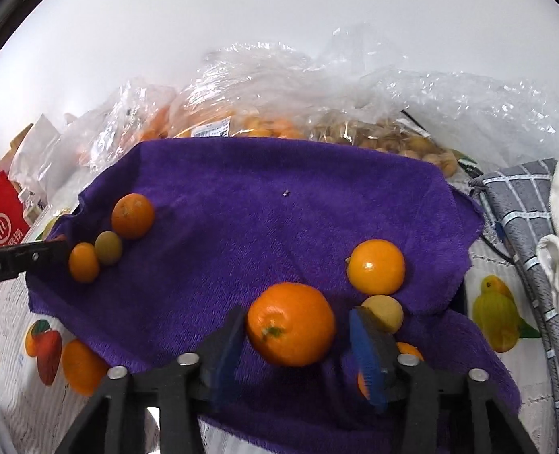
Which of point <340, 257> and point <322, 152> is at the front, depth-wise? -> point <340, 257>
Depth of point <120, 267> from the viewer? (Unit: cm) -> 17.2
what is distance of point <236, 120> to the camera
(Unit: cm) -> 26.2
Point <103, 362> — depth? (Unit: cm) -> 10.7
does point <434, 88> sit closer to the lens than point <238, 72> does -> yes
